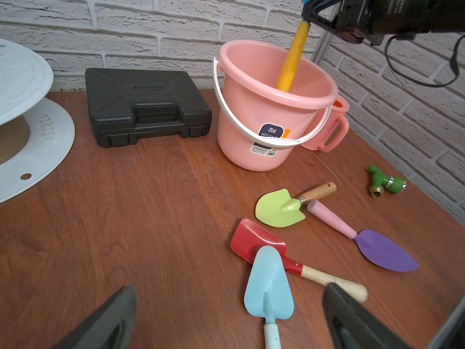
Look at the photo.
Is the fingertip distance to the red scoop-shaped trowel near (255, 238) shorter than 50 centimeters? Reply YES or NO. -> YES
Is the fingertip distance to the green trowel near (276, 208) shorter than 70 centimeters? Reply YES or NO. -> YES
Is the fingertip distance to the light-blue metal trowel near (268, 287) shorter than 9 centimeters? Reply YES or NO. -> NO
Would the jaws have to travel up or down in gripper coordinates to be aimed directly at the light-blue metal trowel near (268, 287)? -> down
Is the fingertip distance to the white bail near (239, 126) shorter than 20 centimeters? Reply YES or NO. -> NO
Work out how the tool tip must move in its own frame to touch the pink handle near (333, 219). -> 19.2 centimeters right; 14.2 centimeters down; 23.2 centimeters forward
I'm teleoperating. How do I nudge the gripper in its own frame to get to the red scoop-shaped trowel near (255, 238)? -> 3.9 centimeters right; 13.6 centimeters down; 17.9 centimeters forward
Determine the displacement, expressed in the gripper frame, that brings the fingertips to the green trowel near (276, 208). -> 8.7 centimeters right; 13.1 centimeters down; 25.1 centimeters forward
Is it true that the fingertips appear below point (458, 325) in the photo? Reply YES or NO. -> NO
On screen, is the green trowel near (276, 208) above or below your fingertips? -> above
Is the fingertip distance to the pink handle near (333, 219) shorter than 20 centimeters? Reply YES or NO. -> NO
